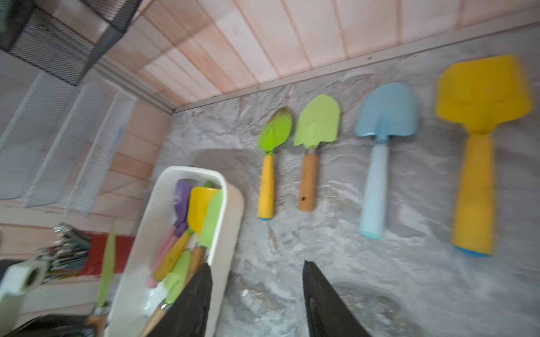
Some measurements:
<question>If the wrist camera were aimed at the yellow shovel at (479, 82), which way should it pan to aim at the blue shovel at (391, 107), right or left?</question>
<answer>left</answer>
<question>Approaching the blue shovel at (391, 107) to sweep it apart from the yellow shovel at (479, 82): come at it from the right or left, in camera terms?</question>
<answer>right</answer>
